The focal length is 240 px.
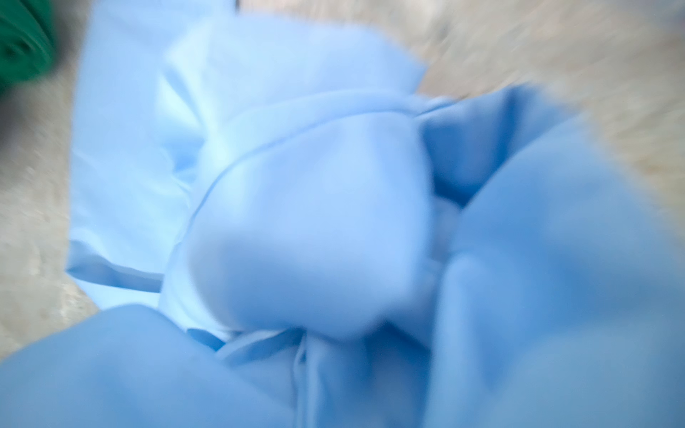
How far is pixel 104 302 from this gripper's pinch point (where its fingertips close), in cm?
17.9

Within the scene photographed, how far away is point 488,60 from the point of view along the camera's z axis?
185 mm

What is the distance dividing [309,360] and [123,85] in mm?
224

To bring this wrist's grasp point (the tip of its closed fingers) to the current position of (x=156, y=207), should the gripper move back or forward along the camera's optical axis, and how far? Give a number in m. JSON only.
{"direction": "forward", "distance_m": 0.086}

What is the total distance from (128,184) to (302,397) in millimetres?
196

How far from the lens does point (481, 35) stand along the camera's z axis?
0.185 m

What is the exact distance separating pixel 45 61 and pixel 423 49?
27.8 cm

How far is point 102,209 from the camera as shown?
0.600 feet

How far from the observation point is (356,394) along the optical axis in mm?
65

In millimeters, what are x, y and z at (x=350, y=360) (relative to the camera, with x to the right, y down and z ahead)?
(8, 43, 75)

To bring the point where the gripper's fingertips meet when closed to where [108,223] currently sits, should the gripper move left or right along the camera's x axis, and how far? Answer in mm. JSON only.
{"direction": "left", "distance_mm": 163}

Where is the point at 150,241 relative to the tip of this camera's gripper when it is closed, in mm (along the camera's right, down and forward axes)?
(-131, -30, 87)

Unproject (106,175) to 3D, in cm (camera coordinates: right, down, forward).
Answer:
(-16.6, -2.7, 18.3)

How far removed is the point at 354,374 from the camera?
7.1 centimetres

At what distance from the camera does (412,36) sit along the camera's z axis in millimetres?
185

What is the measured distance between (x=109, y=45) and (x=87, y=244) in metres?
0.143

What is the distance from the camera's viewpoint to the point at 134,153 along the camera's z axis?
0.181m

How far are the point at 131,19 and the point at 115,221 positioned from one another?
0.466 feet

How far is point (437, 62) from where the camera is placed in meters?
0.185

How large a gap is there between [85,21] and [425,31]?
0.846 feet

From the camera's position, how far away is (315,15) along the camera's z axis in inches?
7.23

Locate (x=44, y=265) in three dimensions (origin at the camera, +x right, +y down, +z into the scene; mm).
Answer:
(-222, 39, 190)
